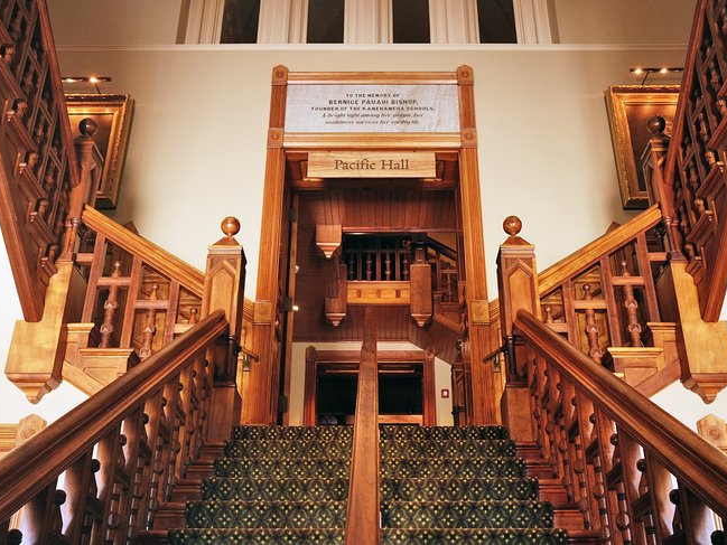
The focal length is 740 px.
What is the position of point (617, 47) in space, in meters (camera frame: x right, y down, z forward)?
(2.37, -2.10, 6.82)

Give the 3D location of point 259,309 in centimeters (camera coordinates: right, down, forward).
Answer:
(-80, 29, 568)

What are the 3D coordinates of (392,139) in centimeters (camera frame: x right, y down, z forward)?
(25, -115, 634)

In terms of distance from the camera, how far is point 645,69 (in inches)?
263

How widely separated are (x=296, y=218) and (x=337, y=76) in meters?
1.33

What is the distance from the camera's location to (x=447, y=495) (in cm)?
321

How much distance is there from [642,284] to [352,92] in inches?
123

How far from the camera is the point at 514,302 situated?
4347mm

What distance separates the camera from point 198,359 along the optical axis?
3.86 m

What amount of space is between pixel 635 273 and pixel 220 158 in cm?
357

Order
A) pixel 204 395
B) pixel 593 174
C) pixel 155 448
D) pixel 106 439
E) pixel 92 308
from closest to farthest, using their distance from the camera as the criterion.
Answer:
pixel 106 439
pixel 155 448
pixel 204 395
pixel 92 308
pixel 593 174

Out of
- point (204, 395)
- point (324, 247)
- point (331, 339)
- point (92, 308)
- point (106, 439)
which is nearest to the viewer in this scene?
point (106, 439)

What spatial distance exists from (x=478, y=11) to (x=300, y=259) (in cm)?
389

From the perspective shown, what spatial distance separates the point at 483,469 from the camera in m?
3.54

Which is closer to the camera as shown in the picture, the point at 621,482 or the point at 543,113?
the point at 621,482

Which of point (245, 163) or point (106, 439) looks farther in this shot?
point (245, 163)

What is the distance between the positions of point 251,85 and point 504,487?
183 inches

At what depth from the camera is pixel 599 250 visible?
493 centimetres

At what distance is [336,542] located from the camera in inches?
105

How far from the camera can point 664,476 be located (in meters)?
2.41

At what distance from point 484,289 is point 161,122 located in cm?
324

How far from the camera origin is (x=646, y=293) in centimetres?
478
